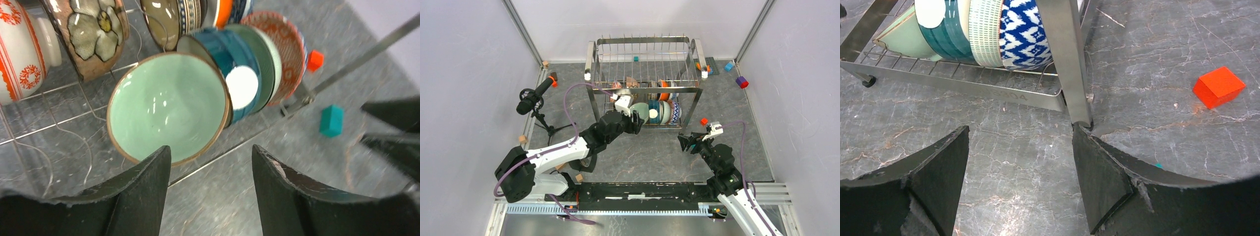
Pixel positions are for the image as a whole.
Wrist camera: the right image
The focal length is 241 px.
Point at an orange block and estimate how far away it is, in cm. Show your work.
Location: (1217, 87)
Opposite edges: (1205, 74), (1230, 100)
Apparent size = √((1230 − 1205)² + (100 − 74)²) = 36 px
Physical size ≈ 3.2 cm
Depth = focal length × physical size / apparent size = 241 × 3.2 / 36 = 21.4 cm
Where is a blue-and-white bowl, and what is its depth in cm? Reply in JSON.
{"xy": [1024, 25], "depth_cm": 19.2}
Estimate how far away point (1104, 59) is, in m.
0.29
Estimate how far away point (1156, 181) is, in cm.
6.4
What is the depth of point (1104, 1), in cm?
33.8
